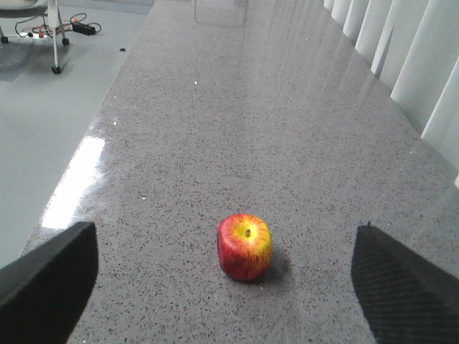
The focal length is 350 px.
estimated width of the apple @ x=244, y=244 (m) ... 0.062
